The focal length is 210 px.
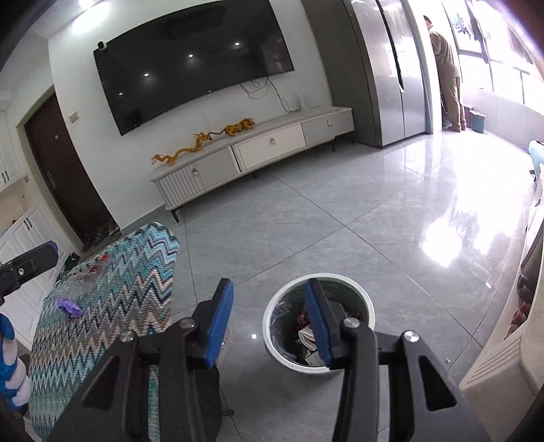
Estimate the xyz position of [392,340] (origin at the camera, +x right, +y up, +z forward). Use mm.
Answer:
(54, -49, 70)

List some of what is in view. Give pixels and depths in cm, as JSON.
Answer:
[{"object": "trash bin", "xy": [272, 316], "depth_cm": 45.4}]

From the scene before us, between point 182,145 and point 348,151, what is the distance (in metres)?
1.43

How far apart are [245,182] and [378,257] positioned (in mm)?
1255

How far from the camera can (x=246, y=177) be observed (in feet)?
5.91

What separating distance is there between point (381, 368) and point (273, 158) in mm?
1540

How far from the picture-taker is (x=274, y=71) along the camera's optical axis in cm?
142.2

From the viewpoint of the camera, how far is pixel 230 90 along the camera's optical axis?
1428mm

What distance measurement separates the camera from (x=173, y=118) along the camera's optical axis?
53.35 inches

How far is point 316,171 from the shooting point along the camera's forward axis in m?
1.53

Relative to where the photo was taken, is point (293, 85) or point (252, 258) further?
point (293, 85)

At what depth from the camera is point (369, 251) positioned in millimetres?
823

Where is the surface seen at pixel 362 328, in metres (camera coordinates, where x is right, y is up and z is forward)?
(0.039, -0.041, 0.073)

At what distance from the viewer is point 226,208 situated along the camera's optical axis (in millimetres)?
1462

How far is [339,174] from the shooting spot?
4.616ft

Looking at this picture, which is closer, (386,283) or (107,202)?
(386,283)

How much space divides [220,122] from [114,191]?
1.10m

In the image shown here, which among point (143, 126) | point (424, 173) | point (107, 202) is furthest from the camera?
point (107, 202)
